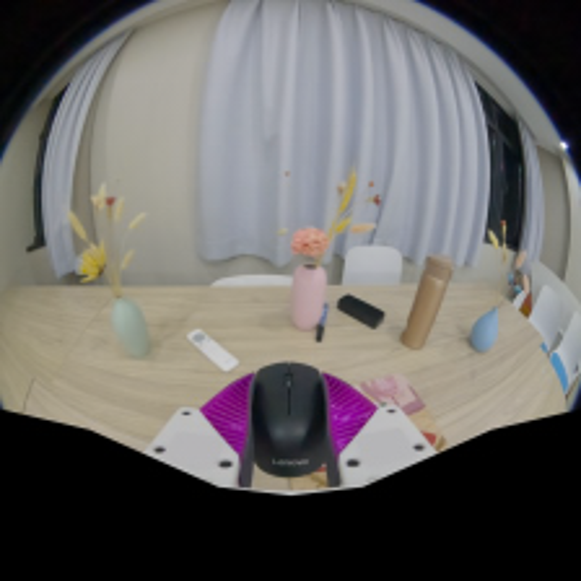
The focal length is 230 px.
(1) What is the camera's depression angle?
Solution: about 29°
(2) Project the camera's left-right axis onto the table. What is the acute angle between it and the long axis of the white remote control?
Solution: about 39°
